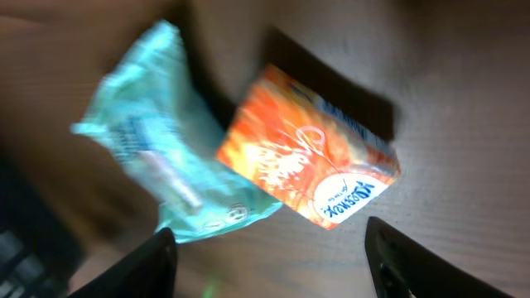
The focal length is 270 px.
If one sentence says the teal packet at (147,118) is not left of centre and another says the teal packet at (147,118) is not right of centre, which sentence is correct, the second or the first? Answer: The second.
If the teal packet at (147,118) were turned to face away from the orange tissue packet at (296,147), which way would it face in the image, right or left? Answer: Left.
